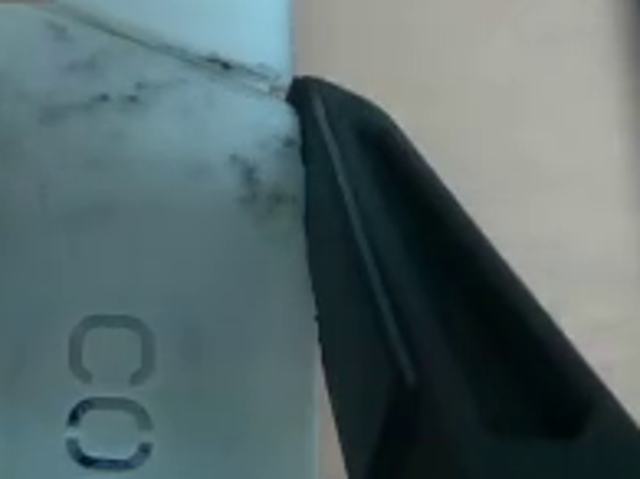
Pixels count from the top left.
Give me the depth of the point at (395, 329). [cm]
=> 9.9 centimeters
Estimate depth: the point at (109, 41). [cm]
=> 12.1 centimeters
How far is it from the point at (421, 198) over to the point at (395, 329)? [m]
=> 0.018 meters
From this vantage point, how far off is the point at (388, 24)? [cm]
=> 19.2 centimeters
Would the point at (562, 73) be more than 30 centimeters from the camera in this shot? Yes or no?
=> no
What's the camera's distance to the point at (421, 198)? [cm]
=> 11.2 centimeters
